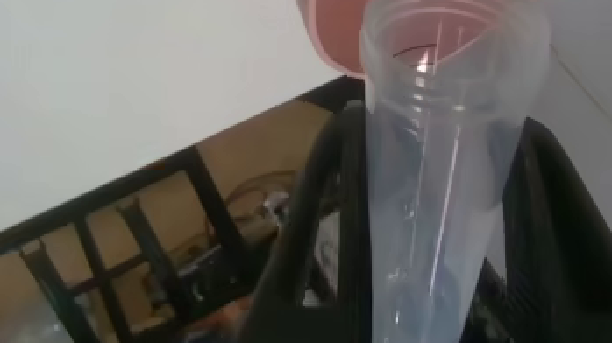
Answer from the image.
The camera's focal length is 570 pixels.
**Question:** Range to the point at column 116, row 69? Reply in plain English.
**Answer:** From the lens, the point at column 116, row 69 is about 0.294 metres away.

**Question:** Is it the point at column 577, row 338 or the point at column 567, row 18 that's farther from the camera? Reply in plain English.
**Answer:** Measured from the camera, the farther of the point at column 577, row 338 and the point at column 567, row 18 is the point at column 567, row 18.

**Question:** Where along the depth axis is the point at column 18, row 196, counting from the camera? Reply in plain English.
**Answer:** The camera sees the point at column 18, row 196 at a depth of 0.347 metres.

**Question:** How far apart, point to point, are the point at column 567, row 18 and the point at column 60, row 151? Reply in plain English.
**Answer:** Going straight from the point at column 567, row 18 to the point at column 60, row 151 covers 0.339 metres.

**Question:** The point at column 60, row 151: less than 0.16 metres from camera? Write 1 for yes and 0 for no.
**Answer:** 0

